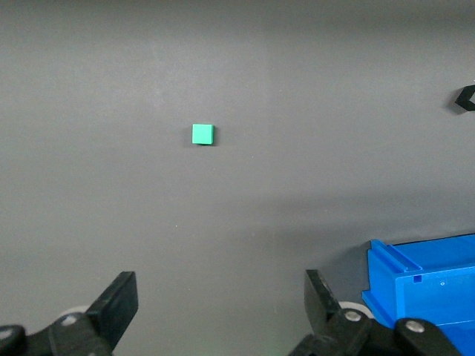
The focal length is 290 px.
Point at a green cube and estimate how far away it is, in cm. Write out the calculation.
Location: (202, 133)
Edge pixels: (191, 134), (213, 135)
Size in the image = √((213 - 191)² + (135 - 134)²) = 22 px
Physical size ≈ 4.1 cm
Depth = focal length · physical size / size in the image = 290 · 4.1 / 22 = 54.0 cm
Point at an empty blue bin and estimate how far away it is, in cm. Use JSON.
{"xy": [423, 290], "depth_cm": 62.1}
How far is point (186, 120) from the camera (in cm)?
55.7
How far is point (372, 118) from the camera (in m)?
0.557
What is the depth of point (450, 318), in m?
0.633
